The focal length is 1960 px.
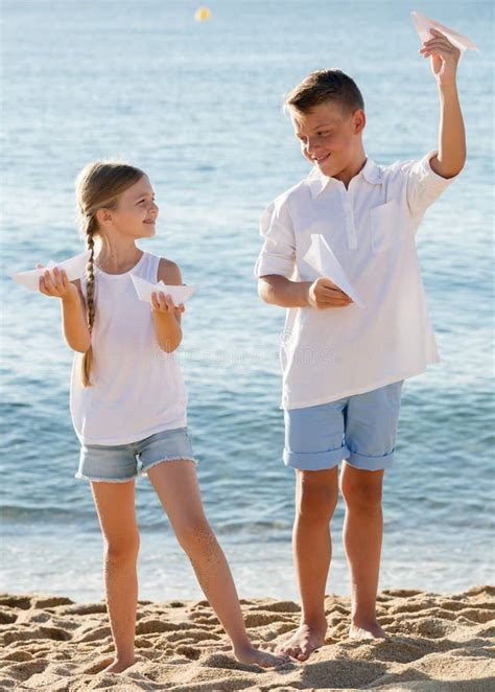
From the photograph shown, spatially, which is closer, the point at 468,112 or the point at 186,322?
the point at 186,322

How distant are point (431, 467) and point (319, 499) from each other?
6.87m

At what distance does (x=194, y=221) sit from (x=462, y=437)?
13431 millimetres

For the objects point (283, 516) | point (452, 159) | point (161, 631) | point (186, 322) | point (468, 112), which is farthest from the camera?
point (468, 112)

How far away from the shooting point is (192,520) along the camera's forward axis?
6.04m

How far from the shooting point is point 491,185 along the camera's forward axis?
31322 millimetres

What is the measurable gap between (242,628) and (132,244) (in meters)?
1.29

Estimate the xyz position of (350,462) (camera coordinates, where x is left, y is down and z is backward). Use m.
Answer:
(-0.34, 0.39, -6.51)

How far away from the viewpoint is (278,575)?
10357mm

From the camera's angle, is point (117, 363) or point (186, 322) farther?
point (186, 322)

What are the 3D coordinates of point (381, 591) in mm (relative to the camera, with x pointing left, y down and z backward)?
(-625, 1141, -9147)

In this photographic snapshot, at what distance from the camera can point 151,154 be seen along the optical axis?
39508 mm

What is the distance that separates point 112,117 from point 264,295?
147 ft

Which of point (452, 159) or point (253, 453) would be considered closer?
point (452, 159)

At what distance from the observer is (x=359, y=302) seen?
5794 millimetres

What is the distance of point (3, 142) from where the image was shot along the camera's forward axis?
42.6 m

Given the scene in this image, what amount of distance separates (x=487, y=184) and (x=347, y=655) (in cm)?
2586

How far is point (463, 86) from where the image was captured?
5806 centimetres

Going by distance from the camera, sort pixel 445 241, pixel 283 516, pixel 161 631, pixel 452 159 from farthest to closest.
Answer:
pixel 445 241, pixel 283 516, pixel 161 631, pixel 452 159

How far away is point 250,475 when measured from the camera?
1297 centimetres

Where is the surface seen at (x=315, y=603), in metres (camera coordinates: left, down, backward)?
(-0.23, 0.86, -6.59)

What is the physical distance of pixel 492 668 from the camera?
5.72 meters

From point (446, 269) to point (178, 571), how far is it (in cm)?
1245
